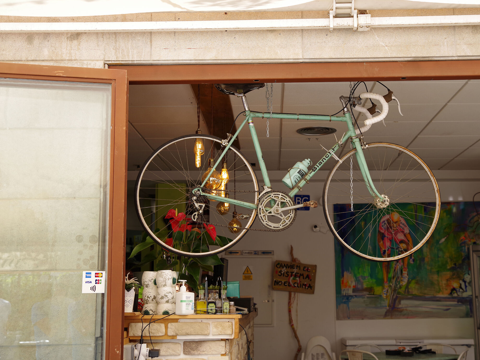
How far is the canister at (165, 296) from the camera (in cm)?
401.9
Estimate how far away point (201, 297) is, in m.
3.964
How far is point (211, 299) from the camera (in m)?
3.938
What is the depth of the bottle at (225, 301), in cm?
455.0
